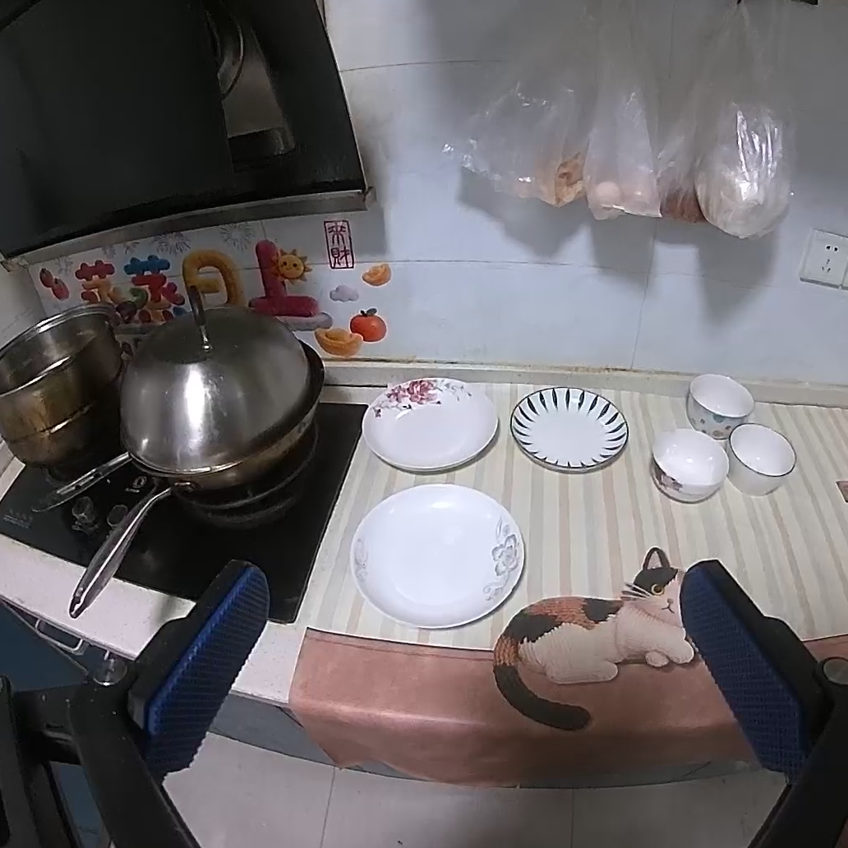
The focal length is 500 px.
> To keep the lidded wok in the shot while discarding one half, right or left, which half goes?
right
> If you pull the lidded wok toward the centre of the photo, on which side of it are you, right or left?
right
